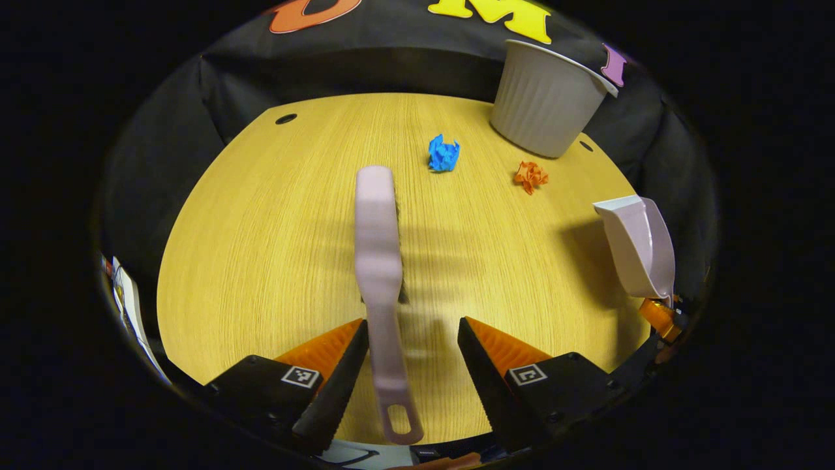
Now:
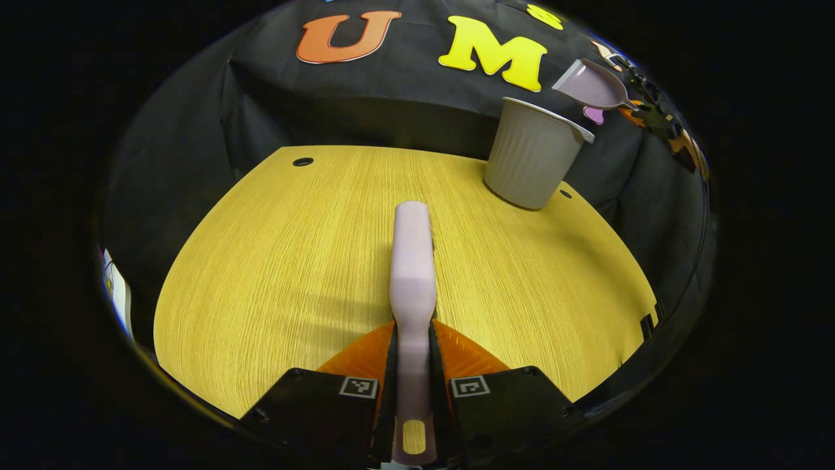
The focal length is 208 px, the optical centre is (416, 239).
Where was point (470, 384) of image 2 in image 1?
on the gripper
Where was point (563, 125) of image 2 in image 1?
moved
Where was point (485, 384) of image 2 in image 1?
on the gripper
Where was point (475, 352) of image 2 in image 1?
on the gripper
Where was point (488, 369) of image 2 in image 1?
on the gripper
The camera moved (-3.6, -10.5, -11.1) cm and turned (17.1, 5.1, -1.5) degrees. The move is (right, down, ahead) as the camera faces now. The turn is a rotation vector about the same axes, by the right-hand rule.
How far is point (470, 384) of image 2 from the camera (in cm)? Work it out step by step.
In image 1: it moves with the camera, so can't triangulate
Estimated depth ≈ 6.5 cm
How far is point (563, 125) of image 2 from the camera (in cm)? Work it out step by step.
In image 1: it moved, so can't triangulate
Estimated depth ≈ 25.5 cm
